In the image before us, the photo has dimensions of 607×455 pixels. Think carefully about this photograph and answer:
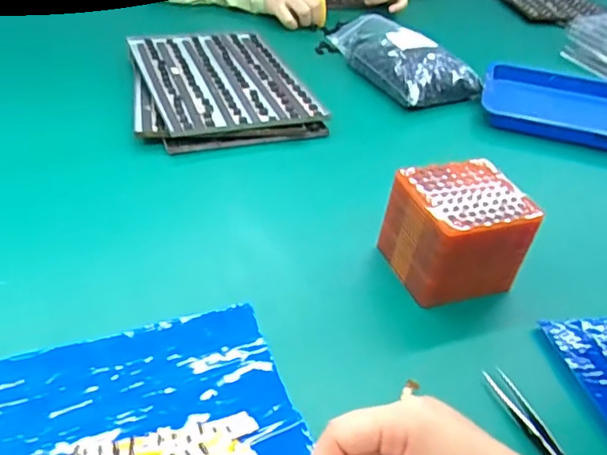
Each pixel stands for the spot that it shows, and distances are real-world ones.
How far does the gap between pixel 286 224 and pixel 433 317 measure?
15.3cm

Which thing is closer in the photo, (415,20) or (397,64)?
(397,64)

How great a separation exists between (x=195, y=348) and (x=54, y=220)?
0.634ft

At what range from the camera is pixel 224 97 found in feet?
2.151

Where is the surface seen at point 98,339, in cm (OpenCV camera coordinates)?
(-14.2, 7.8, 40.4)

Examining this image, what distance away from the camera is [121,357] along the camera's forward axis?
0.397m

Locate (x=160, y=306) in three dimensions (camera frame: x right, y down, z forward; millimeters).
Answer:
(-105, 59, 430)

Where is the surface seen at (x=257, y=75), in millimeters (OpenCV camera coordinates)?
(-56, -185, 707)

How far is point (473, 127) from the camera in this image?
70.0 cm

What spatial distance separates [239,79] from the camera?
69.5cm

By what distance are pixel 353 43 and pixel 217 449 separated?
583 millimetres

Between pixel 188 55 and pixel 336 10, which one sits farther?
pixel 336 10

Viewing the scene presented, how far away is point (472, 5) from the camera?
1109 mm

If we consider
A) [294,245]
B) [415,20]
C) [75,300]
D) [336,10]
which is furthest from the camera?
[415,20]

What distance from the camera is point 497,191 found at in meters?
0.455

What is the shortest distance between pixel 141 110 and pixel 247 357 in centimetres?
34.5

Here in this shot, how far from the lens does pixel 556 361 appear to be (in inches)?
16.80

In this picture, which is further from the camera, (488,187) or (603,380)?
(488,187)

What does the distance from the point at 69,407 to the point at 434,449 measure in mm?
232

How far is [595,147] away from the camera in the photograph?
71.6 cm

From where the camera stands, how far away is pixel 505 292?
484 millimetres

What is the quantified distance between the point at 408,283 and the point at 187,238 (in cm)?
18.7

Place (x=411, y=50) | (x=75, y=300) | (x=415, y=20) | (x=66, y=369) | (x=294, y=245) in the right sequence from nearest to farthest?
(x=66, y=369)
(x=75, y=300)
(x=294, y=245)
(x=411, y=50)
(x=415, y=20)
